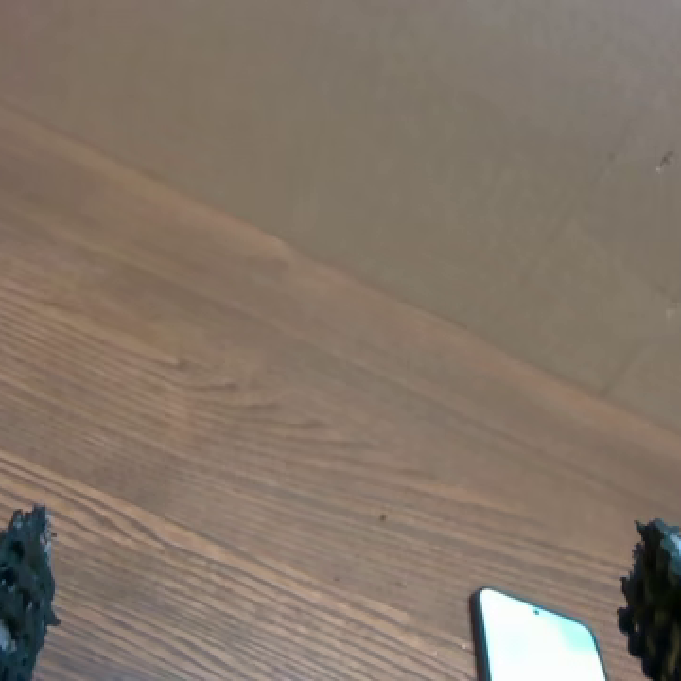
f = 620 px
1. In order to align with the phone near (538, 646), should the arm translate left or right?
right
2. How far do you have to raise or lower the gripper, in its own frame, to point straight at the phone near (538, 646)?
down by 0.212 m
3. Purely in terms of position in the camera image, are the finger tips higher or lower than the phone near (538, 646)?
higher
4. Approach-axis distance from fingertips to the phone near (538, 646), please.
0.147 m
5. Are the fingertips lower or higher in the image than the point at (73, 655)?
higher
